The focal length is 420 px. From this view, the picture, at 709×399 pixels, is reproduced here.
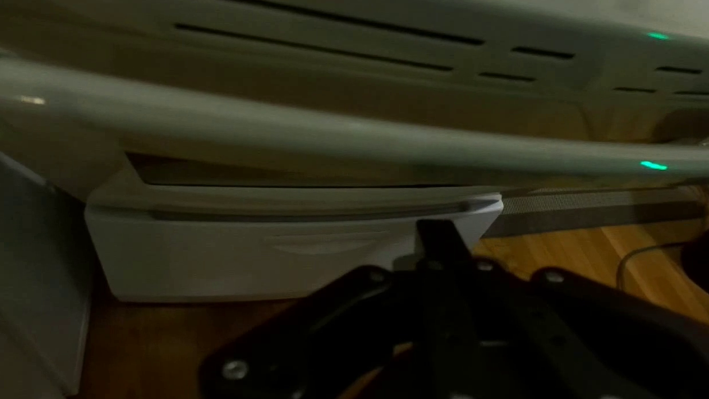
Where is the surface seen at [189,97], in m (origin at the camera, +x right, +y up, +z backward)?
(-0.044, 0.027, -0.113)

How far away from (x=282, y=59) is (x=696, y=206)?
1629mm

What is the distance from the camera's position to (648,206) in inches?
48.35

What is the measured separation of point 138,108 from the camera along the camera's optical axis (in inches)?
4.31

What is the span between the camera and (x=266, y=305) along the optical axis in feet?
2.539

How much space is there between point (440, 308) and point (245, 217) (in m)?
0.457

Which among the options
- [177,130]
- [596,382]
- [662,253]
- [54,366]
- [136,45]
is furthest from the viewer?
[662,253]

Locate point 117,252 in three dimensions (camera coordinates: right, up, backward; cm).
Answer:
(-31.1, -6.9, -55.4)

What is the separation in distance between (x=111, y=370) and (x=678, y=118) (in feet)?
2.548

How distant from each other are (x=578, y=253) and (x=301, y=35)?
3.442 ft

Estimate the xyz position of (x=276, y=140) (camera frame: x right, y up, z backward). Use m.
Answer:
(-0.022, 0.017, -0.118)

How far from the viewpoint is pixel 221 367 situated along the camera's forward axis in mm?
85

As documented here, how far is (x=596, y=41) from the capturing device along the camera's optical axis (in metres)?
0.162

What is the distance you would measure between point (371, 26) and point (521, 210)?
40.38 inches

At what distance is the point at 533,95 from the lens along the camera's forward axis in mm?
207

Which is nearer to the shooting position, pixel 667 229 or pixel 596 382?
pixel 596 382

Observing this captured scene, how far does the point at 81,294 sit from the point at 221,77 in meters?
0.631

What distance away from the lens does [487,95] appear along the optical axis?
0.203 meters

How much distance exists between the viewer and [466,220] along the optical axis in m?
0.647

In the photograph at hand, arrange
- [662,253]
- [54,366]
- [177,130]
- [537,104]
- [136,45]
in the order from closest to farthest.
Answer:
[177,130], [136,45], [537,104], [54,366], [662,253]

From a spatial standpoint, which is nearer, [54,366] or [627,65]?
[627,65]

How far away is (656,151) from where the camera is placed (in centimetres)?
17.0
